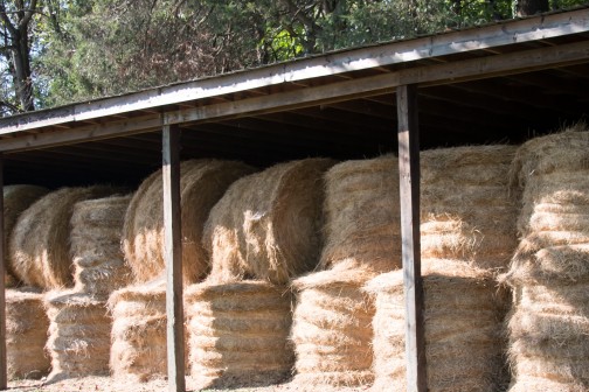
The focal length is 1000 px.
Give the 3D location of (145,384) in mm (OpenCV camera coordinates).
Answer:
(-1725, 2190, 11656)

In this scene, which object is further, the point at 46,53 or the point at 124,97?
the point at 46,53

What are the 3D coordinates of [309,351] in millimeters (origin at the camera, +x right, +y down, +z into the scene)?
(151, 1621, 10340)

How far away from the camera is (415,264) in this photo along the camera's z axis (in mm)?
8750

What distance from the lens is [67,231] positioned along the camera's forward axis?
44.5ft

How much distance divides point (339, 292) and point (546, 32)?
3.81 metres

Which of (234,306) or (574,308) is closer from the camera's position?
(574,308)

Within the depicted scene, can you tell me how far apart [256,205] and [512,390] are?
3.88 m

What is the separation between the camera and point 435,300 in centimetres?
895

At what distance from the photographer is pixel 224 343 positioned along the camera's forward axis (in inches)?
434

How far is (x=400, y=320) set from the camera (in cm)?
931

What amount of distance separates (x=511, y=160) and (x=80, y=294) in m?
6.02

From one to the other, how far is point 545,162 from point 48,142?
6.26m

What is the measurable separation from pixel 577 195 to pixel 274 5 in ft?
41.1

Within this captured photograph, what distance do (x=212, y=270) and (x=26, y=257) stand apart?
126 inches

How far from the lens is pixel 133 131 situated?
36.9 ft

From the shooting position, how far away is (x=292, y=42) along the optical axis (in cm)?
2538

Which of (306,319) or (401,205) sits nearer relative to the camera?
(401,205)

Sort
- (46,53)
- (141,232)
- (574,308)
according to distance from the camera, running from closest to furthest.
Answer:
(574,308)
(141,232)
(46,53)

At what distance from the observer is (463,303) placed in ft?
29.4

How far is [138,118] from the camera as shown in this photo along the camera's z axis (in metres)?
11.2

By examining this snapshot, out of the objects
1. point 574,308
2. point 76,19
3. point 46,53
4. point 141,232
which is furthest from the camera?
point 46,53

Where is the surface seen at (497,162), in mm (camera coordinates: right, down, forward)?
(1914, -316, 9355)
